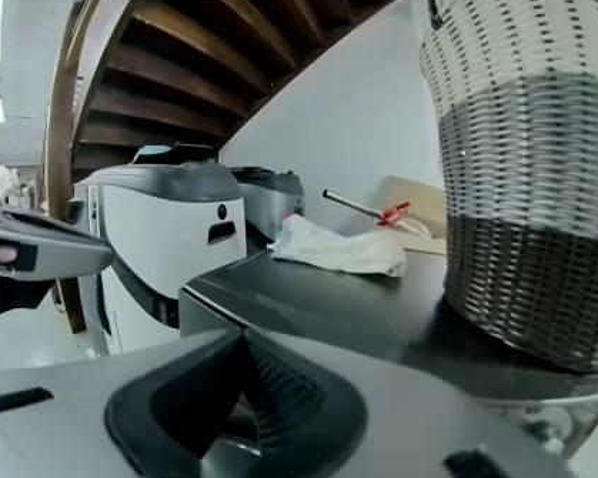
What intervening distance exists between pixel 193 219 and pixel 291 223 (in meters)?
0.28

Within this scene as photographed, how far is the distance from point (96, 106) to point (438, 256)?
1656 mm

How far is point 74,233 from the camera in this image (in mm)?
100

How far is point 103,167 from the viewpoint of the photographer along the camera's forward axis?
107.8 cm

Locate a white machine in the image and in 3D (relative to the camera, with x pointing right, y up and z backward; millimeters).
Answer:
(159, 239), at (-368, -4, -490)

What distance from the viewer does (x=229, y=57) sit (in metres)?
1.03

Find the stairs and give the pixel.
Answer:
(237, 10)

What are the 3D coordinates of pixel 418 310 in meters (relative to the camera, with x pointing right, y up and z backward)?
(0.176, -0.102, -0.301)

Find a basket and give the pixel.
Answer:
[558, 151]

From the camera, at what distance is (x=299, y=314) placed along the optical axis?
27.3cm

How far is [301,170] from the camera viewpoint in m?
1.67

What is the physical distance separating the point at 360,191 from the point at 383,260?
125.5 cm

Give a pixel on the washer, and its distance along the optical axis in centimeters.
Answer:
[351,301], 31.8 centimeters

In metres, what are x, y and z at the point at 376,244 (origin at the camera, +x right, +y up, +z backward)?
(0.155, -0.012, -0.438)

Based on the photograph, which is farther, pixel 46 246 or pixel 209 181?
pixel 209 181

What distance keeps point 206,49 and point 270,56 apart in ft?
1.65

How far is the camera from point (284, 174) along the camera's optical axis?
50.28 inches

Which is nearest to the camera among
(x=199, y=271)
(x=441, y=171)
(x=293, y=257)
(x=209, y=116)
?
(x=293, y=257)

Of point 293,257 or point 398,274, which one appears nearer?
point 398,274

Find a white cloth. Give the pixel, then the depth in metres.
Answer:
(341,248), 0.457 metres

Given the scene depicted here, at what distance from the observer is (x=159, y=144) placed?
4.406 feet

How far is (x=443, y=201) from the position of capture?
1289 millimetres
